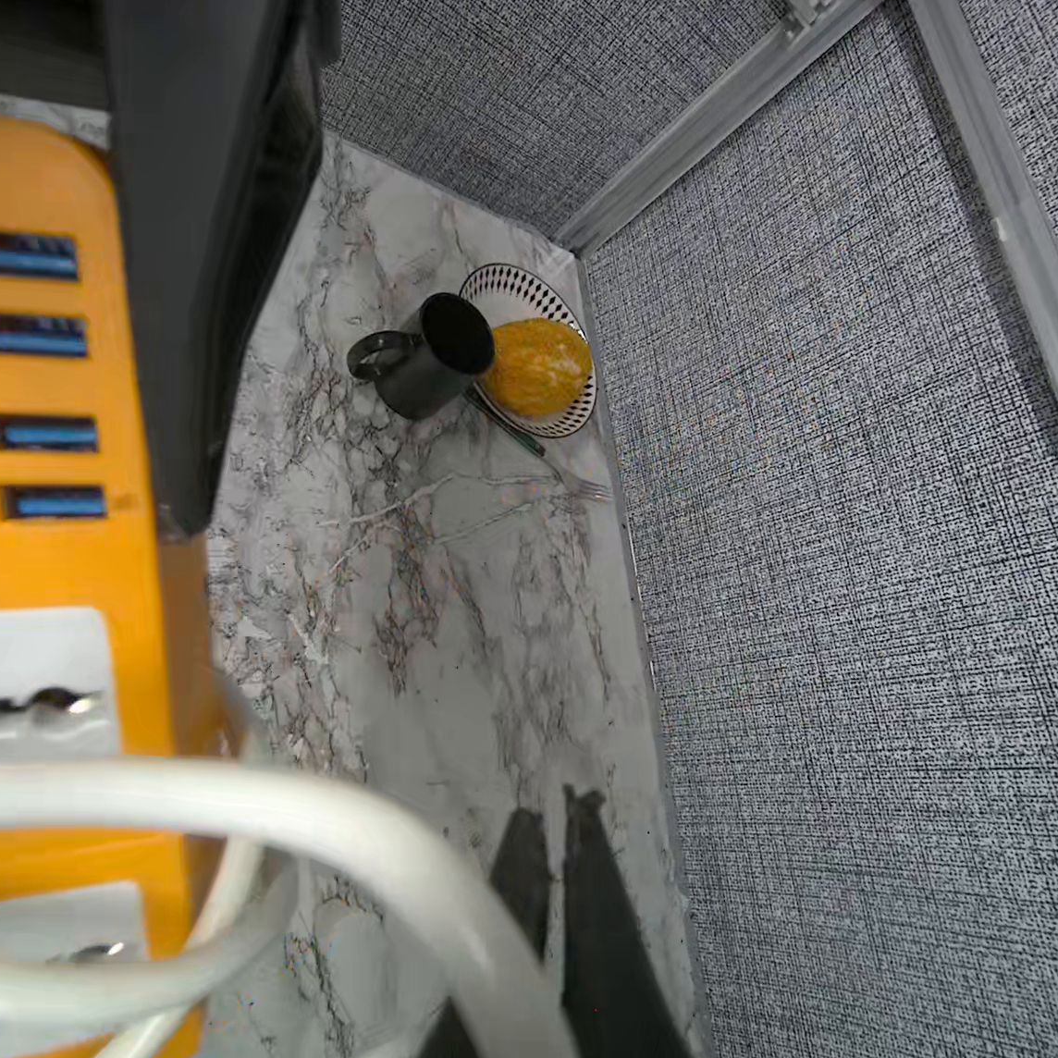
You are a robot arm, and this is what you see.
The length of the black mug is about 4.8 in.
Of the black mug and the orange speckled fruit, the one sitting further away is the orange speckled fruit.
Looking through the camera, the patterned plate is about 29.7 in away.
